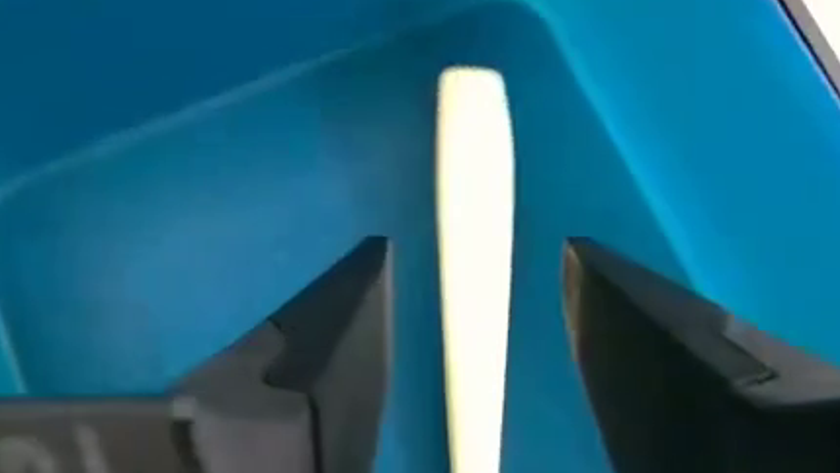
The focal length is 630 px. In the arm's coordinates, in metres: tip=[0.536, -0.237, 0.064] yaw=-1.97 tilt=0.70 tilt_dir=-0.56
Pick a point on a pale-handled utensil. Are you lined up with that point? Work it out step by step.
Pale-handled utensil: pixel (473, 192)
Going straight down, the gripper lands at: (452, 282)
Gap right in the picture ≈ 0.004 m
Gap up in the picture ≈ 0.020 m
Picture right, in the arm's axes = (cos(yaw), sin(yaw)) = (cos(-1.97), sin(-1.97)) = (-0.389, -0.921)
Picture up, in the arm's axes = (-sin(yaw), cos(yaw)) = (0.921, -0.389)
Move = gap right * picture right + gap up * picture up = 0.004 * (-0.389, -0.921) + 0.020 * (0.921, -0.389) = (0.017, -0.011) m
Goal = tip + move = (0.536, -0.237) + (0.017, -0.011) = (0.553, -0.248) m
Length of the move = sqrt(0.017^2 + (-0.011)^2) = 0.02025 m
Lined up (within 0.02 m)? 0.02025 >= 0.02, so no
